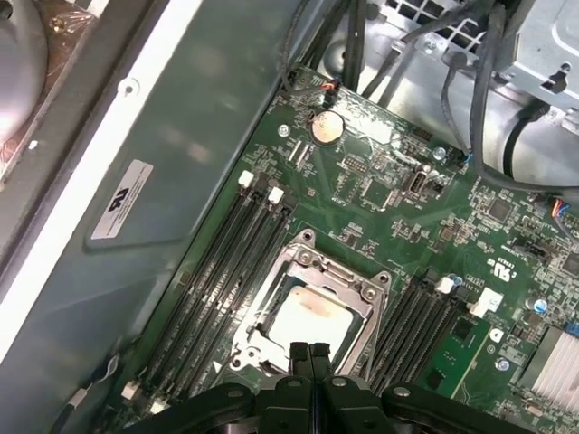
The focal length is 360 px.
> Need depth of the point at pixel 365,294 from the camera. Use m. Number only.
0.22
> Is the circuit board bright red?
No, the circuit board is green.
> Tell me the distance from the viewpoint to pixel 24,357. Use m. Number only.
0.12
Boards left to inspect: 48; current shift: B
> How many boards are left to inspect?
There are 48 boards left to inspect.
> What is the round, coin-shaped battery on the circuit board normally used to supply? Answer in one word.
Power
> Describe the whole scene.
A green computer motherboard sits inside an open metal case, with a square metal processor socket near the middle and long memory slots on both sides of it. Black cables run across the top right, and a white label is stuck to the metal panel on the left. A black gripper reaches in from the bottom edge of the photo.
